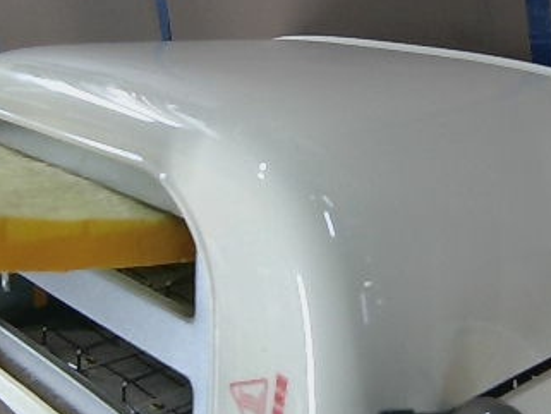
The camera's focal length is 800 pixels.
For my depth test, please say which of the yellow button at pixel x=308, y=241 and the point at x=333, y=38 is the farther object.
Not in view.
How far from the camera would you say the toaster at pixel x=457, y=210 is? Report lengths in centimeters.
17.7 cm.
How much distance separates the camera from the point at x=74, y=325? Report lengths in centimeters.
30.4 cm.
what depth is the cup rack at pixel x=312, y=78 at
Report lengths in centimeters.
Not visible.
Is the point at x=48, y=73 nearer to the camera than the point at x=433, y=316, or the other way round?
The point at x=433, y=316.
